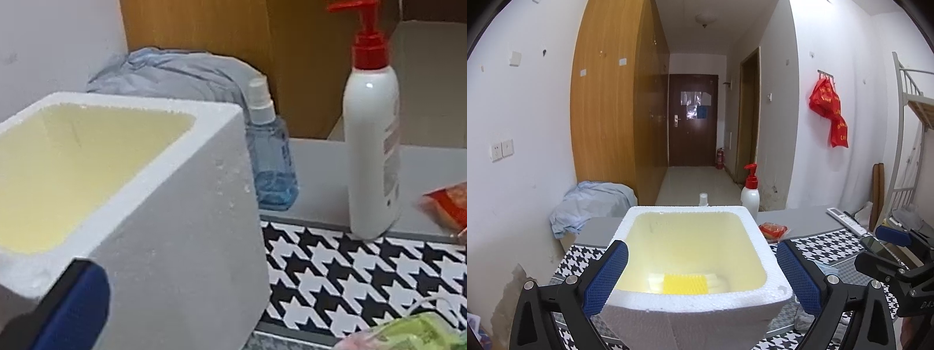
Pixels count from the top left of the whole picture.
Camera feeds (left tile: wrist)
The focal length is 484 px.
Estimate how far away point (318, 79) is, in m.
1.953
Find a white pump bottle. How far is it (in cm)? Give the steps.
Position in the image: (371, 134)
Opposite edges: (342, 121), (400, 115)
Apparent size = sqrt((400 - 342)^2 + (121 - 115)^2) = 58 px
Real size ≈ 4.6 cm
Distance from the camera = focal length * real size / apparent size = 484 * 4.6 / 58 = 38.4 cm
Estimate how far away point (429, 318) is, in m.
0.272
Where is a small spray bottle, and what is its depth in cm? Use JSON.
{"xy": [269, 154], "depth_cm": 43.7}
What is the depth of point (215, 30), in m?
1.542
